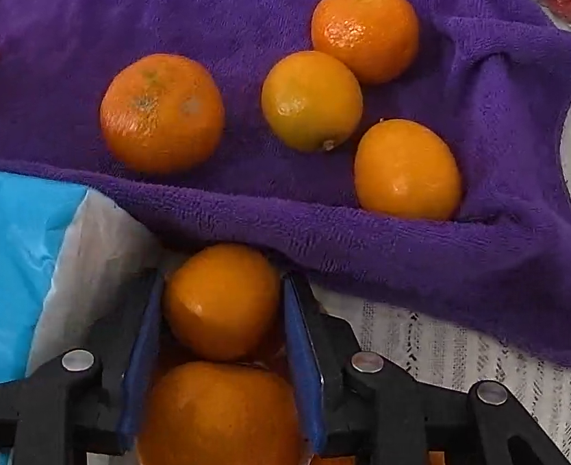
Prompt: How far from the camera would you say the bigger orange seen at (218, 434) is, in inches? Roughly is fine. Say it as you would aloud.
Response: Three inches

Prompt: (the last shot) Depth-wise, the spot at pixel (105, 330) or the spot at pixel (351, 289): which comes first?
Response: The spot at pixel (105, 330)

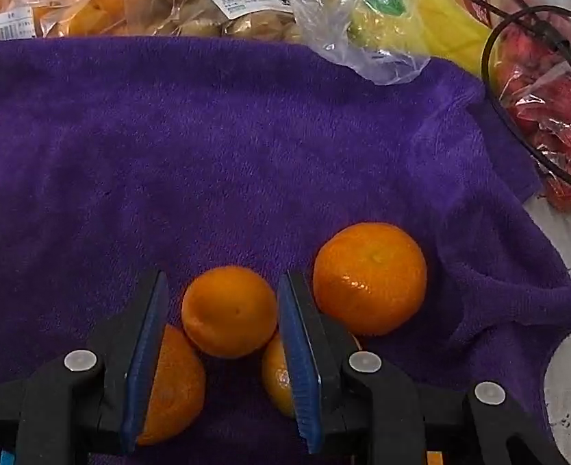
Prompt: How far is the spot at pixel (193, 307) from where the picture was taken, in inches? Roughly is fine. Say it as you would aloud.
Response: Five inches

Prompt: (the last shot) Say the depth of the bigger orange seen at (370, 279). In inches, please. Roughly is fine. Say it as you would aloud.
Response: Six inches

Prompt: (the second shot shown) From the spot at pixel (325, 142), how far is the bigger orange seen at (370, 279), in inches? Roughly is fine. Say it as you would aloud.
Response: Four inches

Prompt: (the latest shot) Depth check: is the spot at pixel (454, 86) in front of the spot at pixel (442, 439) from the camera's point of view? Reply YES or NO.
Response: NO

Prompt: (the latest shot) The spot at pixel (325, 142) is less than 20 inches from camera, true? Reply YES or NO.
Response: YES

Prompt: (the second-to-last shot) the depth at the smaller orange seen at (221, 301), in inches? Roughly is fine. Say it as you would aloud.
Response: Four inches

